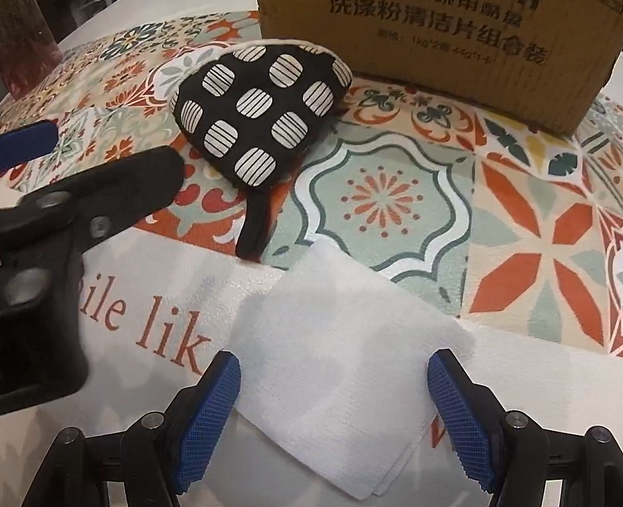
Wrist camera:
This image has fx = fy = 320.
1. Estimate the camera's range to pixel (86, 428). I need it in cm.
about 11.2 centimeters
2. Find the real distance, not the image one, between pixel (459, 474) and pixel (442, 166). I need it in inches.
about 5.9 inches
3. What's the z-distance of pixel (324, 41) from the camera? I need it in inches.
about 7.1 inches
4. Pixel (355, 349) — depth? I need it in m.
about 0.122 meters
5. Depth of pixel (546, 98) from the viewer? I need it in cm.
about 14.8 centimeters
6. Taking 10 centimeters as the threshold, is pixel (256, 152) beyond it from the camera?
yes
